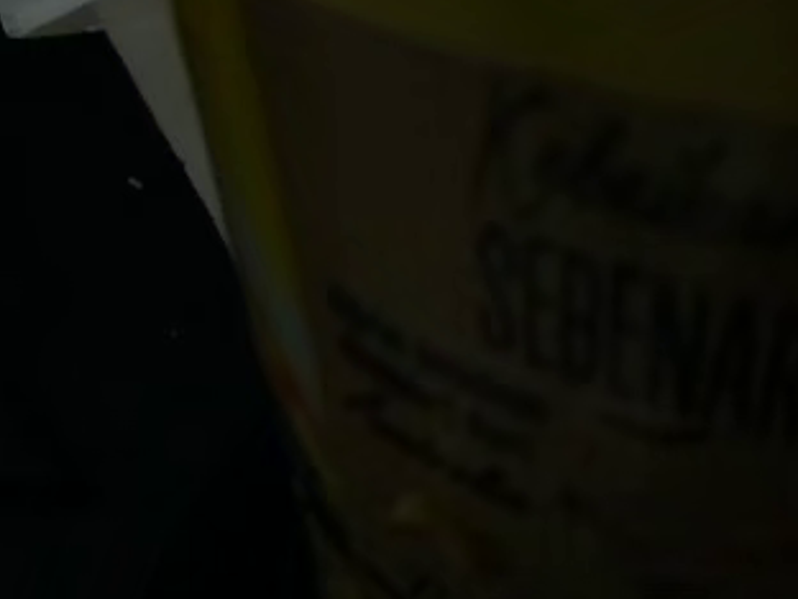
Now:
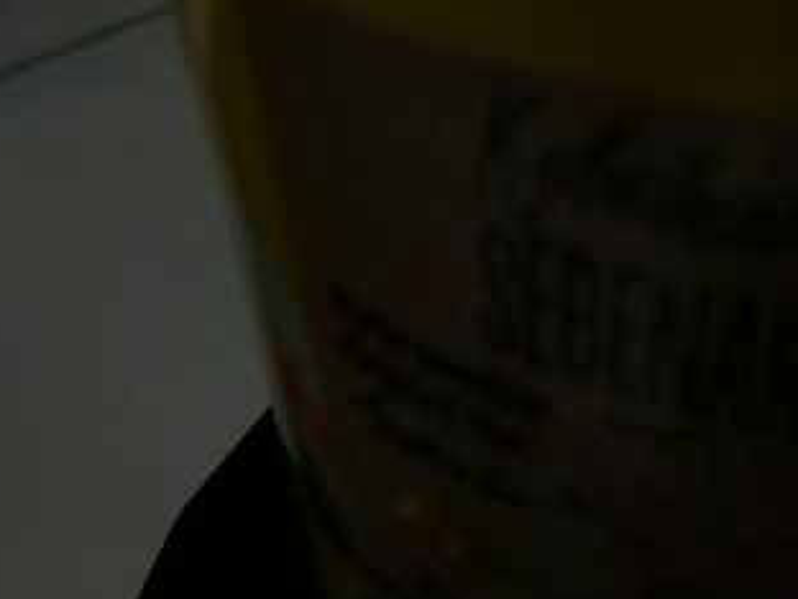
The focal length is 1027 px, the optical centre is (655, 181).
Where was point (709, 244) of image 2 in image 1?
moved
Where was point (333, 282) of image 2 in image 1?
on the gripper
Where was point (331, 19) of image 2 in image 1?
on the gripper
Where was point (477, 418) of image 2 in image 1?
on the gripper
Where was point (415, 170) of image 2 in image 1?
on the gripper
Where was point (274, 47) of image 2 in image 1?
on the gripper
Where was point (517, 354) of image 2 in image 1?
on the gripper
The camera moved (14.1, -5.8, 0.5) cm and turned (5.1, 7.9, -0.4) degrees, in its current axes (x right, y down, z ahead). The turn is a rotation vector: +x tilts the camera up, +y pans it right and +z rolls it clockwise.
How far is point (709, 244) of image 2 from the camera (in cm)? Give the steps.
Same point in image 1: it moved, so can't triangulate
Estimated depth ≈ 5.6 cm
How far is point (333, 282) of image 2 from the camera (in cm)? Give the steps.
Same point in image 1: it moves with the camera, so can't triangulate
Estimated depth ≈ 6.5 cm
